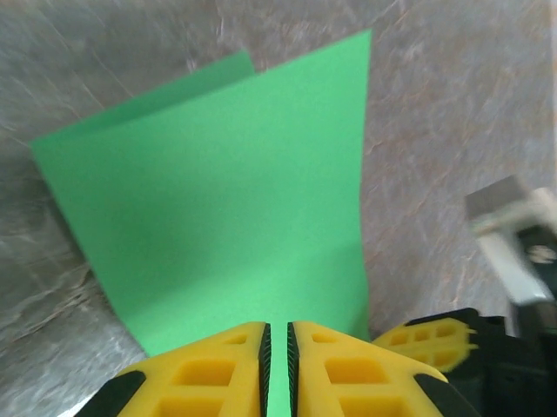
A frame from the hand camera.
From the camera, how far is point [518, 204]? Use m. It's about 0.118 m away.
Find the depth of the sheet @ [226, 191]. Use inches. Maybe 5.1 in.
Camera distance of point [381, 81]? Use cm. That's 19.6 cm.
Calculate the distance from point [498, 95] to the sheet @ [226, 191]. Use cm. About 31.2 cm.
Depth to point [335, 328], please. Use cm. 17.2 cm or so.
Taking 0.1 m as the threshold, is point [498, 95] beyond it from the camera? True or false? True
